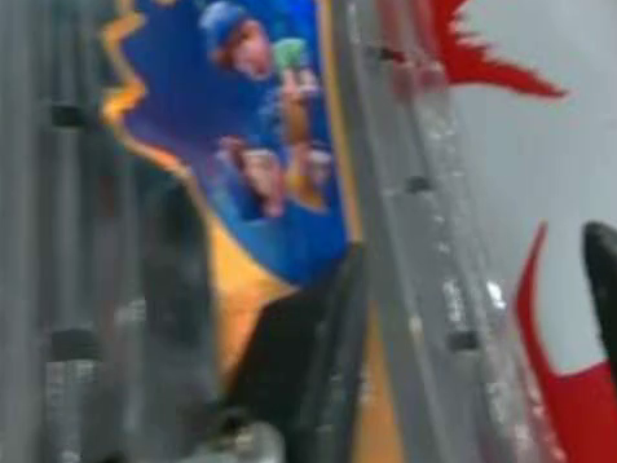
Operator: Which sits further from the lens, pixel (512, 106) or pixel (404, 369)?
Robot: pixel (512, 106)
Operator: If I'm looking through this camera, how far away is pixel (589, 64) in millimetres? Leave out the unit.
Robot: 281
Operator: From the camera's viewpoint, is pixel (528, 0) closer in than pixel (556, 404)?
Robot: nope
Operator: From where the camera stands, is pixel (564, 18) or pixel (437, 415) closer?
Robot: pixel (437, 415)
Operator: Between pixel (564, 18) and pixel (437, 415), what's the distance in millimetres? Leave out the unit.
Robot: 176
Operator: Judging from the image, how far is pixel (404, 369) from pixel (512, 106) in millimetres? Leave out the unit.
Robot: 149
